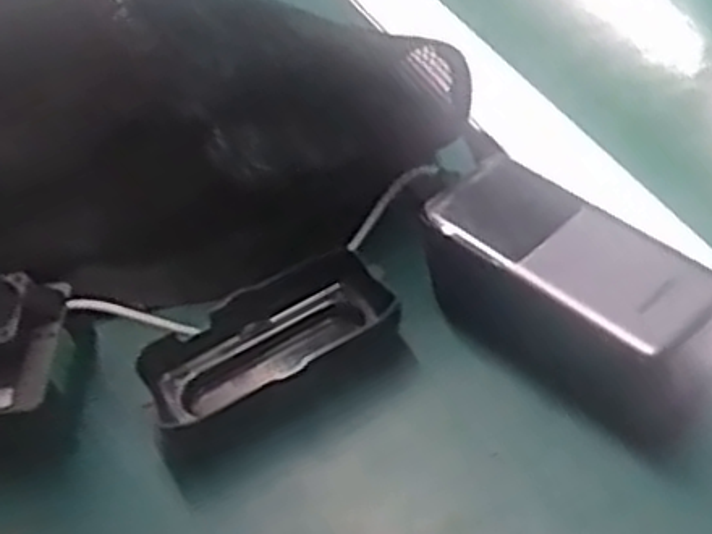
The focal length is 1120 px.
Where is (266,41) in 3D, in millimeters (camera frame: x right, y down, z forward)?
(-40, -102, 516)

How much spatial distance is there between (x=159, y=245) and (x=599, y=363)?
21.7 cm

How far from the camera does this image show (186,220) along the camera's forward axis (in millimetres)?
542

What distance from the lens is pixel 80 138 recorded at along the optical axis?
558 mm

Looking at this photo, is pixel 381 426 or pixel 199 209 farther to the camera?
pixel 199 209

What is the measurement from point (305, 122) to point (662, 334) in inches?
8.10

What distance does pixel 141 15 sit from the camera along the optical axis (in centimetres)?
52.5

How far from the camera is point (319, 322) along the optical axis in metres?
0.50

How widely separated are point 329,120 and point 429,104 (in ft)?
0.16

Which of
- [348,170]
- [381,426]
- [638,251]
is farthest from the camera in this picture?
[348,170]

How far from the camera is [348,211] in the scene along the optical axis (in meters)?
0.52

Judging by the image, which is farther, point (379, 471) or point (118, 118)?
point (118, 118)

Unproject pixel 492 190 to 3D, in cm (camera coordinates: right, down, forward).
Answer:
(5.8, -3.3, 47.4)

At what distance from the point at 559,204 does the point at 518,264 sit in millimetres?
37

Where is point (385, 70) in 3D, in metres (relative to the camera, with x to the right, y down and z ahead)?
(0.014, -0.088, 0.504)

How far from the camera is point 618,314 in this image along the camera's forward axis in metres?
0.41

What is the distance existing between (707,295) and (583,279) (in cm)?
4.7

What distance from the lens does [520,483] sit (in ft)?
1.41

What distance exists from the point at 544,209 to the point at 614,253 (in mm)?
42

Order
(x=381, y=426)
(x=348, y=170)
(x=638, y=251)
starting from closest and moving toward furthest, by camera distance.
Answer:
1. (x=638, y=251)
2. (x=381, y=426)
3. (x=348, y=170)

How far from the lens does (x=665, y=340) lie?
1.331 ft

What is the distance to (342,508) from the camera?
1.459 ft

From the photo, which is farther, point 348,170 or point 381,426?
point 348,170
